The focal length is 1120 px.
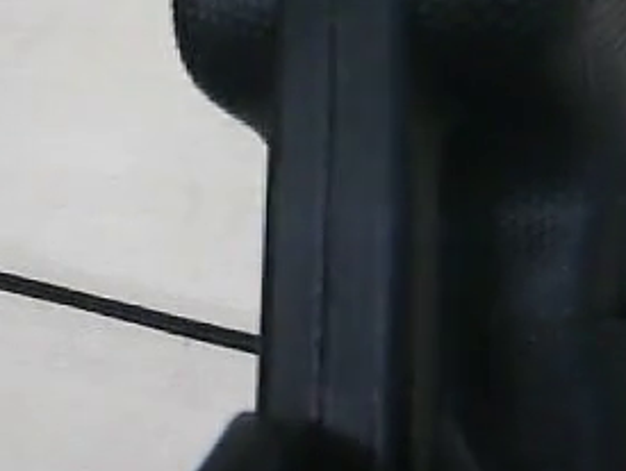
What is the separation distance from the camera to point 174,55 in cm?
38.9

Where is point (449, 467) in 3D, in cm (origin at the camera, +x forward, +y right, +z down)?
(10.3, 1.3, 2.1)

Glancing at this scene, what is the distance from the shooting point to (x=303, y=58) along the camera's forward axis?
119mm

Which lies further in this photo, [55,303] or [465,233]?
[55,303]

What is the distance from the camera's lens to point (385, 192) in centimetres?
11.2

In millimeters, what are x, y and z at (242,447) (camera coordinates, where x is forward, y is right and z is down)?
(105, -7, 20)

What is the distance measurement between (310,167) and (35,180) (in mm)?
307

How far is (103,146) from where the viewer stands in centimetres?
39.5

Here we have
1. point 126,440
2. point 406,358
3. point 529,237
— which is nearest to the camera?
point 406,358

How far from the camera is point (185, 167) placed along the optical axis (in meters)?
0.380

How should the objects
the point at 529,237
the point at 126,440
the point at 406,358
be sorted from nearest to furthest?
the point at 406,358, the point at 529,237, the point at 126,440

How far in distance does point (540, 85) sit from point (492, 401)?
1.44 inches

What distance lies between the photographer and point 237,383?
0.359 m

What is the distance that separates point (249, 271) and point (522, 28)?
25.4 cm

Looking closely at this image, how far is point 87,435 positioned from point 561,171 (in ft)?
0.917

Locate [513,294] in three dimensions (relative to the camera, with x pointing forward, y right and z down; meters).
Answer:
(0.133, 0.024, 0.007)

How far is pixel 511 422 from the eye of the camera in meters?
0.131

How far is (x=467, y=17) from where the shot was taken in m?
0.115

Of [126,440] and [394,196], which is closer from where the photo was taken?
[394,196]

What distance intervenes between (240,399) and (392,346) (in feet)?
0.836

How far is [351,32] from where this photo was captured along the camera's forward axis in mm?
117

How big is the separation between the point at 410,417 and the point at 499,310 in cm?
2.9
